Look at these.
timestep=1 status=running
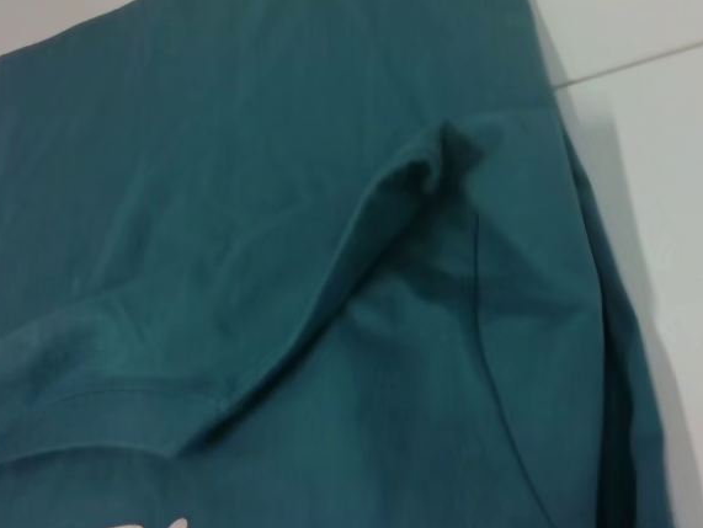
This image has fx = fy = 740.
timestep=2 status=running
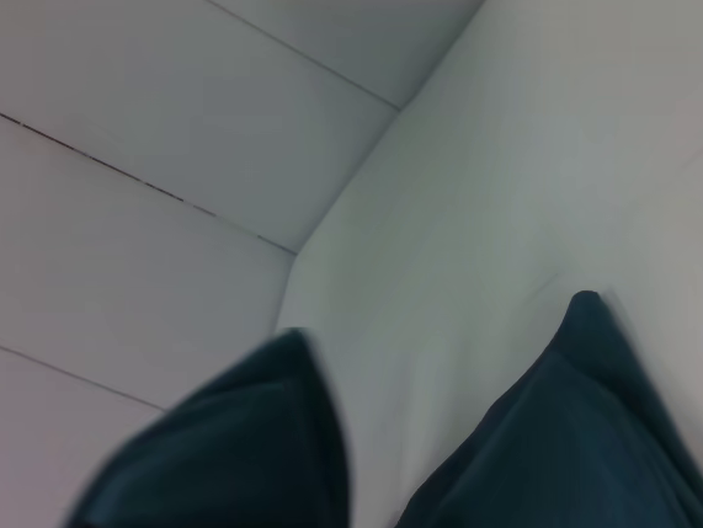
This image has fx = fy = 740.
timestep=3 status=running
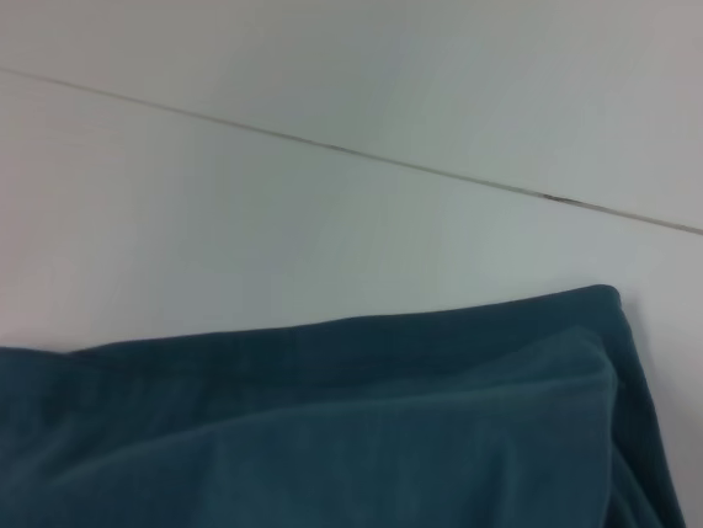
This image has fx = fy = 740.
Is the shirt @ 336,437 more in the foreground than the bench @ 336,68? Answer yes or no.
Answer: Yes
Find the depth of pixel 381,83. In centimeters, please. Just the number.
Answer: 39
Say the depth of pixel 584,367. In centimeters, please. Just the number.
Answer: 28
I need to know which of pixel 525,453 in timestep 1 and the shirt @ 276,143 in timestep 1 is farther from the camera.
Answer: shirt @ 276,143 in timestep 1
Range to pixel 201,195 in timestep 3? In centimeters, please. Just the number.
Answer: 37
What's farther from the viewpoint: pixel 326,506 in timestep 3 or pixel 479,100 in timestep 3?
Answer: pixel 479,100 in timestep 3
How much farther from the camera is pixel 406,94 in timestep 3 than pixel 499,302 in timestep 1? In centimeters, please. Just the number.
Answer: 11
